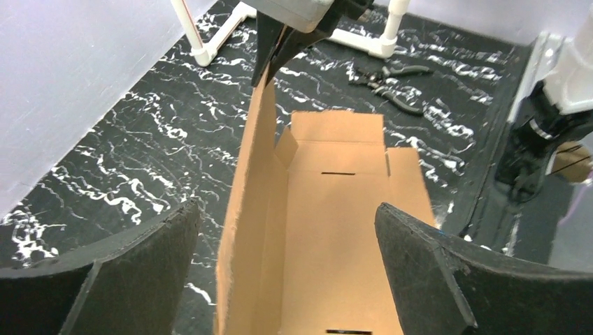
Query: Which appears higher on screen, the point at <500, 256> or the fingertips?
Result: The fingertips
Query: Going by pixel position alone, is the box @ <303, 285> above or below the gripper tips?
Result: Below
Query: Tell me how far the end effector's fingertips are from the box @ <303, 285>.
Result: Approx. 353 mm
